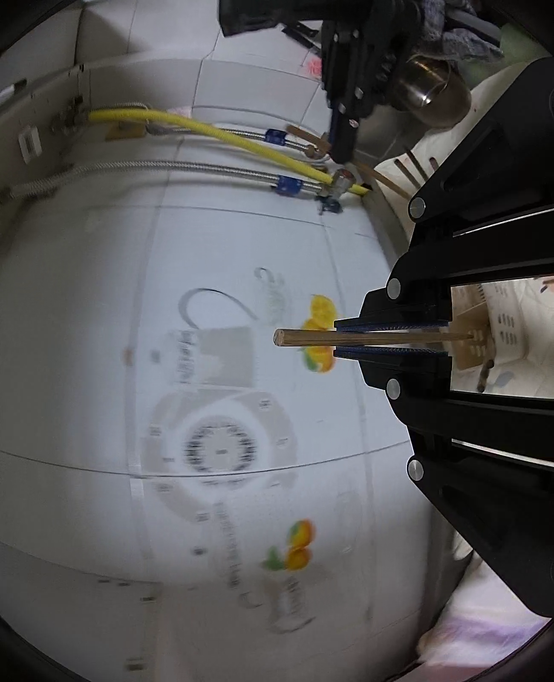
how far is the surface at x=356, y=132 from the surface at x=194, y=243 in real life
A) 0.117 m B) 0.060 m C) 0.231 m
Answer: C
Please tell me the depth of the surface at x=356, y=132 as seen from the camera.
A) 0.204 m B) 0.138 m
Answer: B
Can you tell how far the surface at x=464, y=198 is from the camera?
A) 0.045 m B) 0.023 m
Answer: A
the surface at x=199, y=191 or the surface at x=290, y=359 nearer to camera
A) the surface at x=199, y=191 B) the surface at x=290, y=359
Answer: B
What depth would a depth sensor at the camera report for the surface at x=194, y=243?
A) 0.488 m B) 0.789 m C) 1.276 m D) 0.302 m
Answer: D
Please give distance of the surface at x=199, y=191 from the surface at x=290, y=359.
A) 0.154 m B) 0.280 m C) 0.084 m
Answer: B
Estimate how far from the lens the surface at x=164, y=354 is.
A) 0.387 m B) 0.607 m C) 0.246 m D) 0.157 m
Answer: C
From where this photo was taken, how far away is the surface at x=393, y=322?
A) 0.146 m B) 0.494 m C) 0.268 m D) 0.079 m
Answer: D
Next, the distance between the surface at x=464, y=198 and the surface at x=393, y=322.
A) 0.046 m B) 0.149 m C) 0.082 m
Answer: A
